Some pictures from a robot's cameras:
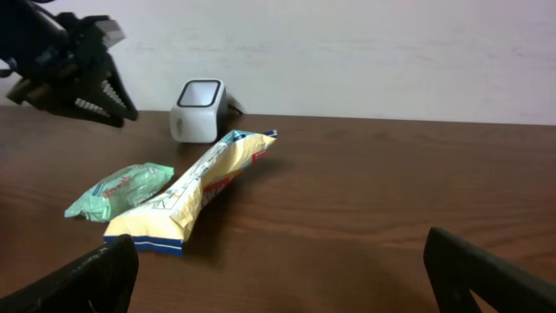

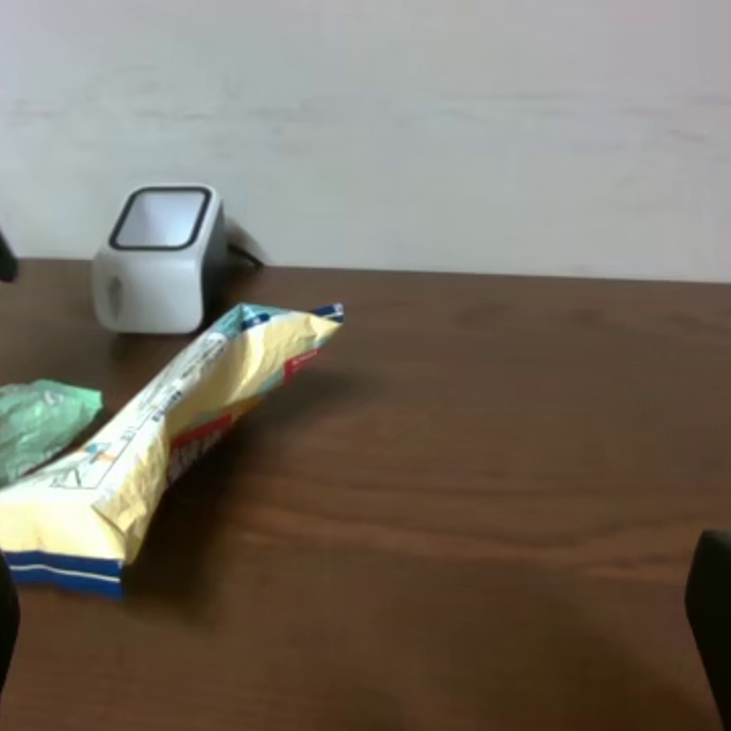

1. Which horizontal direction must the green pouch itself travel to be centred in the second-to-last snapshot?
right
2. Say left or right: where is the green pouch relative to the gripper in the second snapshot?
left
